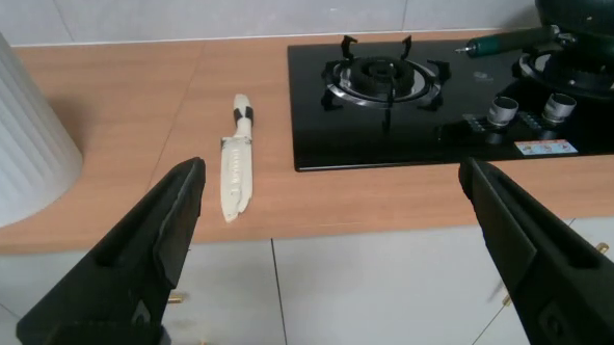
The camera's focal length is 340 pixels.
Question: Distance of the spot at pixel x=294, y=272 from the lens?
Answer: 19.0 inches

Question: Would you say the spot at pixel x=204, y=239 is behind the spot at pixel x=111, y=56, depth-wise, from the camera's view?
Answer: no

Question: Can you measure the spot at pixel x=36, y=54 to the spot at pixel x=321, y=143?
Answer: 25.1 inches

Question: Could you tell me how far apart the spot at pixel x=204, y=239 and the spot at pixel x=111, y=56 really are?
Answer: 19.5 inches

Question: Which one is deeper in the image, the spot at pixel x=321, y=143 or the spot at pixel x=202, y=12?
Answer: the spot at pixel x=202, y=12

Question: how far away is the spot at pixel x=294, y=272 from the spot at pixel x=202, y=12
Answer: 24.2 inches

Question: What's the depth to the spot at pixel x=36, y=54?
Answer: 26.6 inches

Question: How far does the spot at pixel x=12, y=87 lie from the point of view of this shot?
Answer: 14.3 inches

